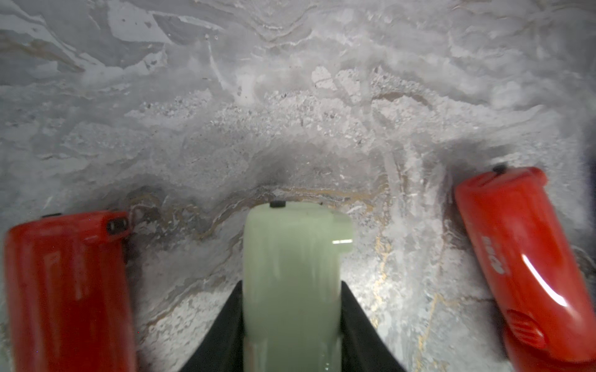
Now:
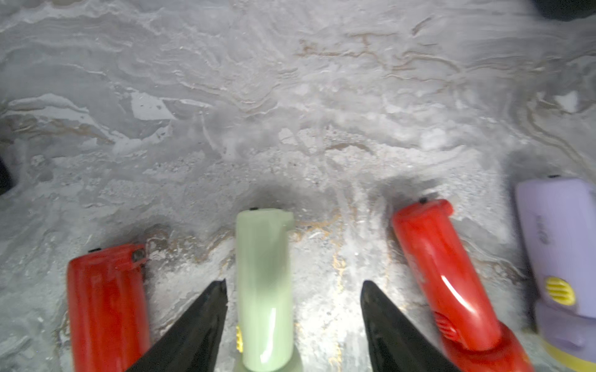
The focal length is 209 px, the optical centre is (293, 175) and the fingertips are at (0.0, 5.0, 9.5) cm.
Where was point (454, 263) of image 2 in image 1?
[548, 250]
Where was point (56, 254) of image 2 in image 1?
[1, 222]
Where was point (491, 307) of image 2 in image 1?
[590, 308]
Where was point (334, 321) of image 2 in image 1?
[374, 317]
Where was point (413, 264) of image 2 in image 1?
[489, 250]
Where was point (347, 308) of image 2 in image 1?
[391, 302]
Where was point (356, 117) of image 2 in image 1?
[413, 59]
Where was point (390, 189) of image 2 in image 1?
[451, 155]
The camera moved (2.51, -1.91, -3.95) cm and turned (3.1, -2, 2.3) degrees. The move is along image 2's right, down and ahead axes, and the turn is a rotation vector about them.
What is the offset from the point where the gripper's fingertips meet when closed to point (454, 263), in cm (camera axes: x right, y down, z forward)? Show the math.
Same point in image 1: (548, 250)
Lens distortion: small
Corrected for the turn = (548, 250) rotated by (-3.1, 2, -2.3) degrees = (576, 256)
Shift in x = 576 - 454 = 122 px
Pixels from centre = 576 - 293 = 283 px
Depth = (focal length * move right - pixels from centre * move ahead) / shift = (209 * 2.51 - 283 * (-3.95)) / 122 = (524.59 - (-1117.85)) / 122 = 1642.44 / 122 = 13.5 cm
Right of the camera: about 10.4 cm
Down from the camera: about 5.3 cm
Offset = (right, down, depth) - fingertips = (10.4, 5.3, 13.5) - (0.0, 5.0, 9.5) = (10.4, 0.3, 4.0) cm
Between the fingers? no
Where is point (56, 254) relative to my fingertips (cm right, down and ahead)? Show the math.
Same point in image 1: (1, 222)
Lens distortion: small
Corrected for the turn = (1, 222) rotated by (-3.1, 2, -2.3) degrees = (20, 243)
Shift in x = 20 - 56 = -36 px
Pixels from centre = 20 - 293 = -273 px
Depth = (focal length * move right - pixels from centre * move ahead) / shift = (209 * 2.51 - (-273) * (-3.95)) / (-36) = (524.59 - 1078.35) / (-36) = -553.76 / (-36) = 15.4 cm
Right of the camera: about -17.6 cm
Down from the camera: about 5.5 cm
Offset = (right, down, depth) - fingertips = (-17.6, 5.5, 15.4) - (0.0, 5.0, 9.5) = (-17.6, 0.5, 5.9) cm
Between the fingers? no
